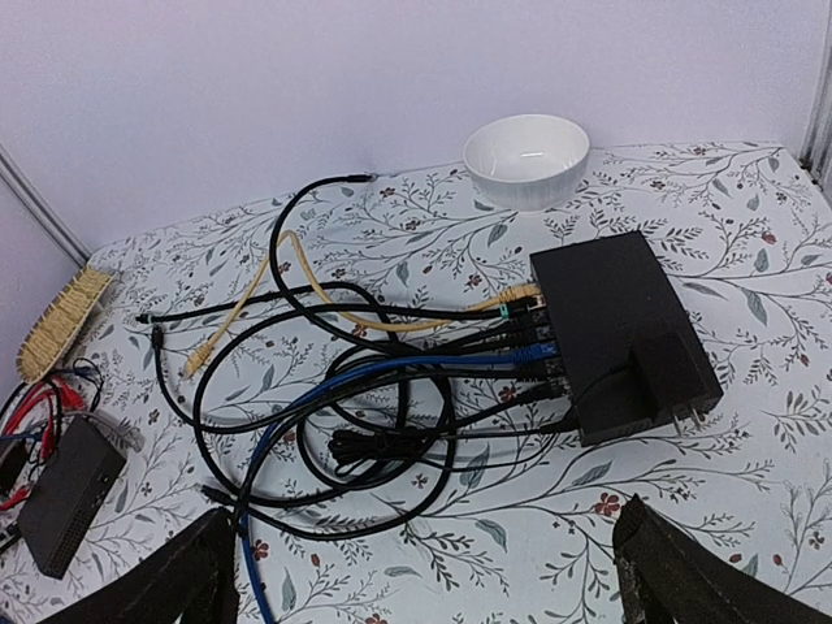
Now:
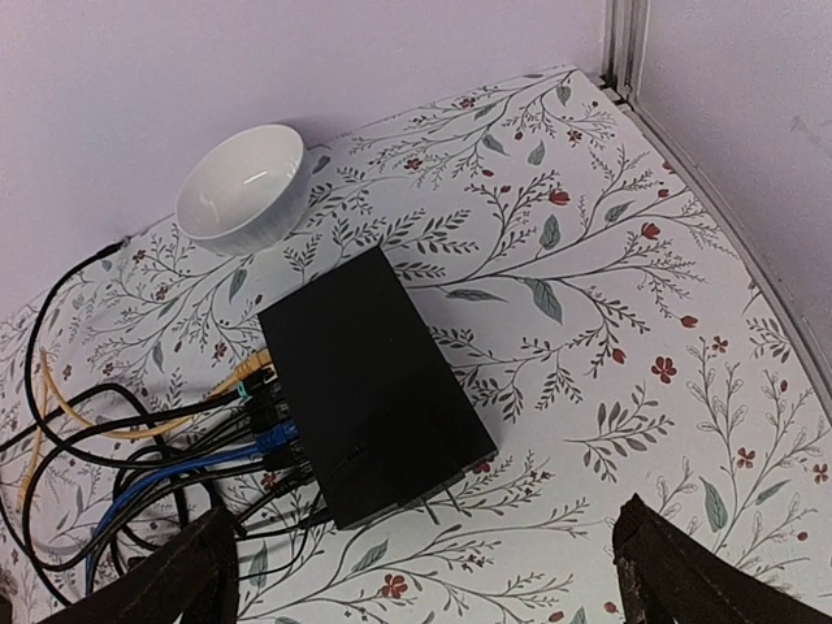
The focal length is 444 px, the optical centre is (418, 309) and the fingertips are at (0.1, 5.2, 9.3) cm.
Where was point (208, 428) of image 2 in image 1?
[450, 339]
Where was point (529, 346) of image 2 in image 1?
[742, 336]
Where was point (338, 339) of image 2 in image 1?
[605, 288]
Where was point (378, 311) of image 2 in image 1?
[640, 275]
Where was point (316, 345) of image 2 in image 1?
[585, 287]
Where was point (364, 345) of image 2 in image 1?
[627, 296]
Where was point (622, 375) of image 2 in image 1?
[805, 374]
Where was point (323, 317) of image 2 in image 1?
[591, 269]
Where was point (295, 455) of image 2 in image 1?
[549, 370]
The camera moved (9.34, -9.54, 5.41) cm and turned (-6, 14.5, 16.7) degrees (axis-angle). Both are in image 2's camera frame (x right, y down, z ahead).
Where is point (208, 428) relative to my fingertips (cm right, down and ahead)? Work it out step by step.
In image 1: (450, 339)
Lens distortion: too large to triangulate
Estimated depth ≈ 29.5 cm
Right of the camera ≈ -15.5 cm
Down from the camera ≈ 8.8 cm
Offset = (right, down, depth) − fingertips = (-15.5, 8.8, 29.5) − (0.1, 5.2, 9.3) = (-15.6, 3.6, 20.2) cm
Would closing now pinch that exact spot? no
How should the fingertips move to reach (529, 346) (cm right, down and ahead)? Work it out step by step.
In image 1: (742, 336)
Lens distortion: too large to triangulate
Estimated depth ≈ 27.3 cm
Right of the camera ≈ 7.0 cm
Down from the camera ≈ 2.3 cm
Offset = (right, down, depth) − fingertips = (7.0, 2.3, 27.3) − (0.1, 5.2, 9.3) = (6.9, -2.9, 18.0) cm
Would closing now pinch that exact spot? no
